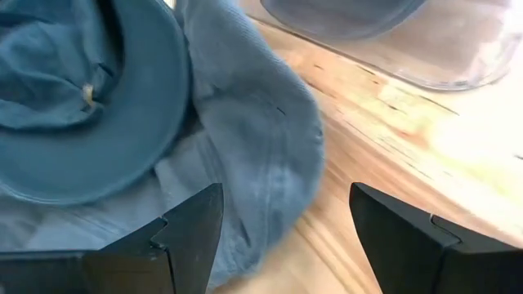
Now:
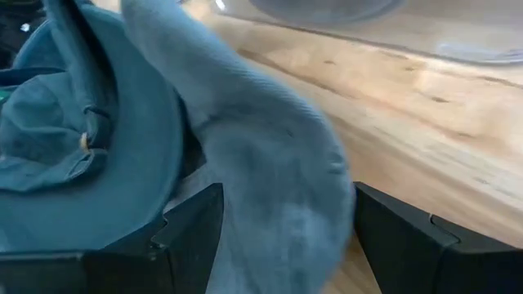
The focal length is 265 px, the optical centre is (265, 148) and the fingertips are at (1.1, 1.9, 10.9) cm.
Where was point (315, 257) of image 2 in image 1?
[291, 204]
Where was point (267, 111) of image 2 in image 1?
[269, 93]
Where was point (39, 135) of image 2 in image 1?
[32, 80]
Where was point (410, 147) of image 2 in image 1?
[367, 137]
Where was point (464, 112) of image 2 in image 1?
[407, 118]
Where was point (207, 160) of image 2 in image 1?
[204, 127]
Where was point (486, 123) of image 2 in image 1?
[419, 128]
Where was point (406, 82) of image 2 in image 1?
[372, 91]
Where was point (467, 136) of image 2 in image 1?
[406, 135]
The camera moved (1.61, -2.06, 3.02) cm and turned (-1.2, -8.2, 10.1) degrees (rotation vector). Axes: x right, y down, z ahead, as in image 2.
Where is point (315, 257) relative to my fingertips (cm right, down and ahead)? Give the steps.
Match in image 1: (291, 204)
Lens distortion: small
Corrected for the turn = (291, 204) rotated by (1.2, 8.2, -10.1) degrees = (339, 191)
Disparity in y = 191 - 257 = -66 px
Pixels from centre = 191 - 148 = 43 px
Depth = (focal length · move down - pixels from centre · move ahead) / disparity = (265 · (-2.06) - 43 · 3.02) / (-66) = (-545.9 - 129.86) / (-66) = -675.76 / (-66) = 10.2 cm
Right of the camera = (x - centre x) · depth / focal length = (315 - 265) · 10.2 / 265 = 1.9 cm
Down from the camera = (y - centre y) · depth / focal length = (257 - 148) · 10.2 / 265 = 4.2 cm
From the fingertips = (right, down, depth) - fingertips = (1.9, 4.2, 10.2) - (1.1, 1.9, 10.9) = (0.8, 2.3, -0.7) cm
Between the fingers? no
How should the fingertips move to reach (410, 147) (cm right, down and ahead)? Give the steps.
Match in image 1: (367, 137)
Lens distortion: small
Corrected for the turn = (367, 137) rotated by (1.2, 8.2, -10.1) degrees = (409, 108)
Disparity in y = 108 - 147 = -39 px
Pixels from centre = 108 - 148 = -40 px
Depth = (focal length · move down - pixels from centre · move ahead) / disparity = (265 · (-2.06) - (-40) · 3.02) / (-39) = (-545.9 - (-120.8)) / (-39) = -425.1 / (-39) = 10.9 cm
Right of the camera = (x - centre x) · depth / focal length = (410 - 265) · 10.9 / 265 = 6.0 cm
Down from the camera = (y - centre y) · depth / focal length = (147 - 148) · 10.9 / 265 = 0.0 cm
From the fingertips = (right, down, depth) - fingertips = (6.0, 0.0, 10.9) - (1.1, 1.9, 10.9) = (4.9, -1.9, 0.0) cm
Between the fingers? maybe
